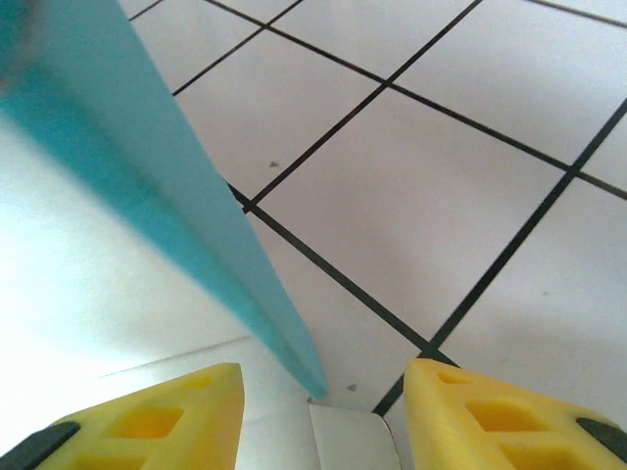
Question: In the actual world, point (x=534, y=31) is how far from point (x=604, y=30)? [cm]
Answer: ~3.3 cm.

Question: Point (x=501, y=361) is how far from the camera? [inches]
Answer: ~5.2 in.

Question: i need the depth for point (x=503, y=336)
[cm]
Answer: ~13.5 cm.

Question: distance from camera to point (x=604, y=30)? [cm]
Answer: ~19.9 cm.

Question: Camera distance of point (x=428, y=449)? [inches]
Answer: ~2.9 in.

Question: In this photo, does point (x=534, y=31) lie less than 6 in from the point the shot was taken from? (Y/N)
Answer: N.

